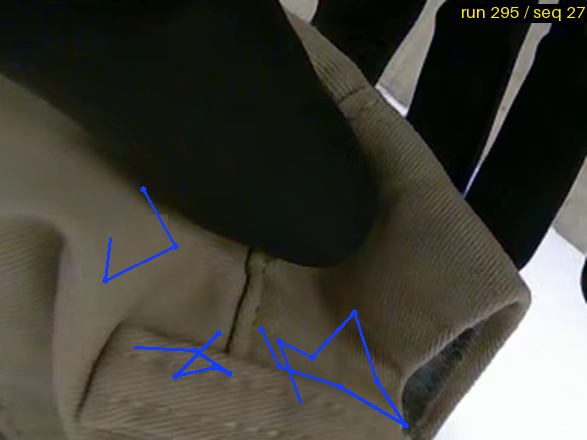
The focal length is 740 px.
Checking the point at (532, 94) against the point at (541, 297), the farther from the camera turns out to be the point at (541, 297).
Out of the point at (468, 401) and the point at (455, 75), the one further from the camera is the point at (468, 401).
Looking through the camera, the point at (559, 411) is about fifteen inches away.
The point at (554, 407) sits fifteen inches from the camera.
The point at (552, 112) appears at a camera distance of five inches.
